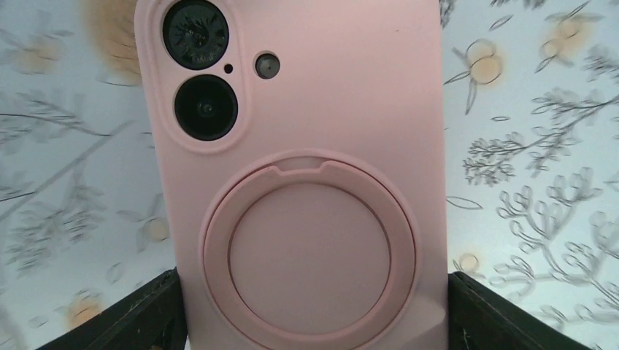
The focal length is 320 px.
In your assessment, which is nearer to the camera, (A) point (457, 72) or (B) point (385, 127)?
(B) point (385, 127)

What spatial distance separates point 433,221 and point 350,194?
0.077 feet

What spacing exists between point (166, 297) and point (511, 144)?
0.120 metres

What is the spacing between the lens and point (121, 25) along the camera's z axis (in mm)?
112

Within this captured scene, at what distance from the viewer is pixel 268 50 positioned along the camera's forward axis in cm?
7.6

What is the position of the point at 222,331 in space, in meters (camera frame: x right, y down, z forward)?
(-0.024, 0.043, 0.086)

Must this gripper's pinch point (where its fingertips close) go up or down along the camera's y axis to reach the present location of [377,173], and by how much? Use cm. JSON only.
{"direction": "up", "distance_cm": 3.4}

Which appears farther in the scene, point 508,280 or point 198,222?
point 508,280

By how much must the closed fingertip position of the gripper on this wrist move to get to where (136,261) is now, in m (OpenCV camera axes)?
(-0.070, 0.000, 0.027)

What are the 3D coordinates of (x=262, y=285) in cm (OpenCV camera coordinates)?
(-1.3, 3.0, 8.4)

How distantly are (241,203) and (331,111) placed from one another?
0.106ft

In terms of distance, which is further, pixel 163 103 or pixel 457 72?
pixel 457 72

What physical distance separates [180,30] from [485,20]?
0.098 metres

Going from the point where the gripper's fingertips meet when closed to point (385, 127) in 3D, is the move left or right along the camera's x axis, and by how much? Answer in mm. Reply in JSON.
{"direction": "right", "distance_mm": 17}

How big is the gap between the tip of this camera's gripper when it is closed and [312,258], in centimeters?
1.7

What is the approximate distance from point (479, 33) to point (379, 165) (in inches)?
2.66

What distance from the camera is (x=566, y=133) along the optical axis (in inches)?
4.35

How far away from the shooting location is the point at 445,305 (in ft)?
0.286

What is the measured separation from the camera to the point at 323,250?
8.3 centimetres

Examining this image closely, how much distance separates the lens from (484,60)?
10.9cm

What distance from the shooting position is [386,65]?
77mm

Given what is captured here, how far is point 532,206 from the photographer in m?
0.114

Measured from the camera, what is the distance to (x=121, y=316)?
0.065 m

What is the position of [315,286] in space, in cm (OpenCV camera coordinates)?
(0.1, 3.0, 8.4)

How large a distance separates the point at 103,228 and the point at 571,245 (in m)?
0.177
